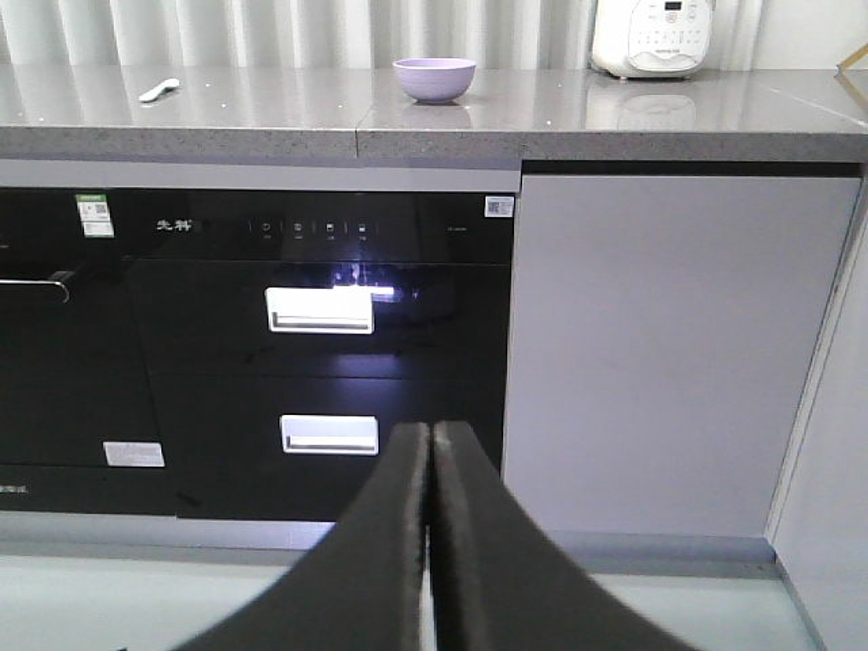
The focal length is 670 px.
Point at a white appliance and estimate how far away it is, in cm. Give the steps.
Pixel: (643, 37)
Edge pixels: (594, 39), (709, 39)
Span in the image = 709 - 594 = 115 px
True span ≈ 21.1 cm
Depth = focal length * true span / span in the image = 670 * 21.1 / 115 = 122.9 cm
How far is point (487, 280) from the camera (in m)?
1.01
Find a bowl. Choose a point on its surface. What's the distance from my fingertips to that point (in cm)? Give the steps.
Where the fingertips would meet: at (433, 473), depth ≈ 12.0 cm
Bowl: at (429, 80), depth ≈ 103.6 cm
Forward = object depth - fingertip depth = 103.6 - 12.0 = 91.6 cm
Right of the fingertips ≈ -0.6 cm
Down from the fingertips ≈ -37.6 cm
Total distance = sqrt(forward^2 + right^2 + down^2) = sqrt(91.6^2 + (-0.6)^2 + (-37.6)^2) = 99.0 cm
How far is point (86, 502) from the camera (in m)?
1.25
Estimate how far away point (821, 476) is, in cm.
102.3
